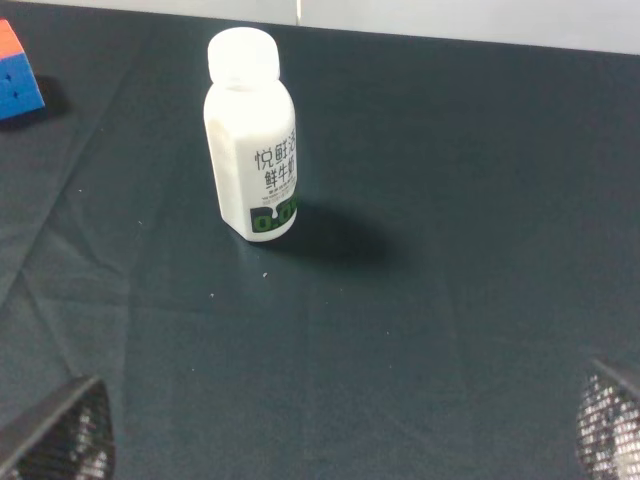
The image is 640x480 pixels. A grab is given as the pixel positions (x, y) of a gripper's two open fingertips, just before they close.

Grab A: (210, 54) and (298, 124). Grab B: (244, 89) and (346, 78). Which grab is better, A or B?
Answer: A

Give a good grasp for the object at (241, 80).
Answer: [[194, 98], [301, 93]]

